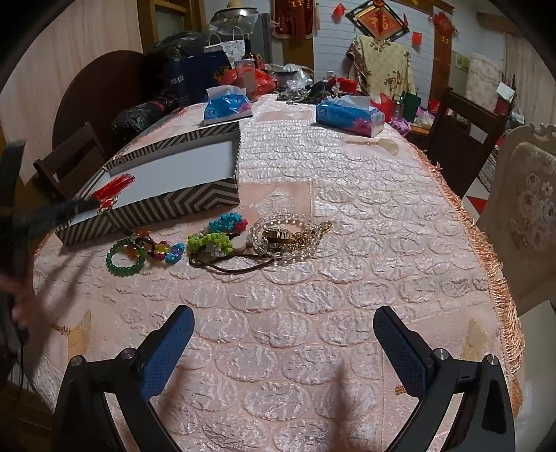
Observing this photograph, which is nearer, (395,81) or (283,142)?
(283,142)

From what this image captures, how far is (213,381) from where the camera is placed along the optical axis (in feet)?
0.406

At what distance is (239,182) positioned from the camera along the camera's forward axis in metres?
0.274

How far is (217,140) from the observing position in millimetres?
376

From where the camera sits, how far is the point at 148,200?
0.685 feet

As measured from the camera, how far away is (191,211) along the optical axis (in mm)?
236

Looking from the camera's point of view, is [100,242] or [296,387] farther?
[100,242]

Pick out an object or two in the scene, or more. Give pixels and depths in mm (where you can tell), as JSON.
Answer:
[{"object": "green bead ring", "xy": [122, 258]}, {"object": "striped box", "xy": [194, 199], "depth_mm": 223}, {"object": "red tassel", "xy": [116, 185], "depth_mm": 320}, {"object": "gold chain", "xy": [295, 236]}, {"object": "clear bead string", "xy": [278, 236]}]

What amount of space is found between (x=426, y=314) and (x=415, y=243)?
7.9 centimetres

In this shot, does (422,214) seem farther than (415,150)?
No

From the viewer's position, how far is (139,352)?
63 mm

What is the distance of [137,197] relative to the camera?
282mm

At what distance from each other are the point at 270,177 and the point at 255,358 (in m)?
0.225

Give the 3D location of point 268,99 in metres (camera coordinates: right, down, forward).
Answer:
(-0.042, -0.539, 0.653)

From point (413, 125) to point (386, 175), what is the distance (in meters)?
1.859

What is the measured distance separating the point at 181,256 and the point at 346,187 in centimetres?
21.0

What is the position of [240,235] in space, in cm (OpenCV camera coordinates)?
(-3.9, -1.1, 20.7)

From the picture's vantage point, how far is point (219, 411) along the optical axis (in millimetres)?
109
